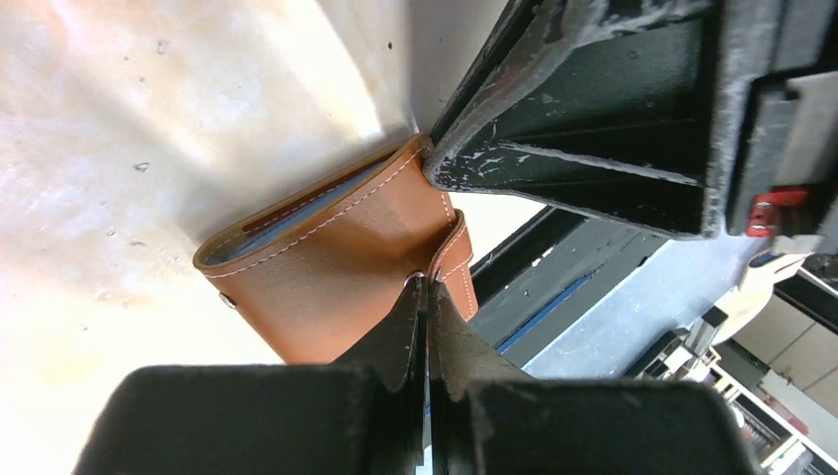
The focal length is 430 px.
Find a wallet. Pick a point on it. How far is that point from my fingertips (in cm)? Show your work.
Where the fingertips would meet: pixel (426, 293), depth ≈ 14.9 cm
Wallet: pixel (309, 266), depth ≈ 12.7 cm
Ahead = object depth − fingertip depth = 12.7 − 14.9 = -2.2 cm
Right of the fingertips ≈ -3.4 cm
Down from the fingertips ≈ -1.1 cm
Distance = √(ahead² + right² + down²) = √((-2.2)² + (-3.4)² + (-1.1)²) = 4.2 cm
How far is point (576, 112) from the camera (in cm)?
9.3
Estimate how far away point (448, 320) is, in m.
0.104
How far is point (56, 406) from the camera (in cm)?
12.8
